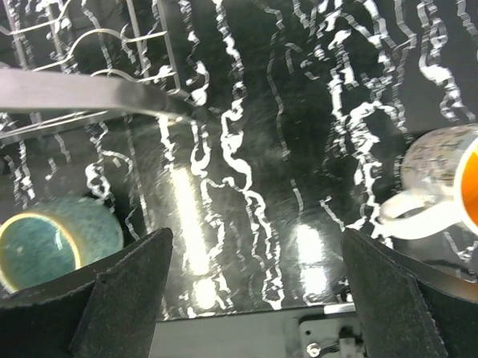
**Question:** Numbering them 1 and 2 from the right in this photo, which gets number 1, the teal-green cup at pixel (84, 224) or the handle at pixel (441, 215)? Return JSON.
**Answer:** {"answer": "the handle"}

**Question:** Should the operator aim the camera further left or right to push the handle at pixel (441, 215) out of the frame sooner? Return JSON.
**Answer:** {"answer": "left"}

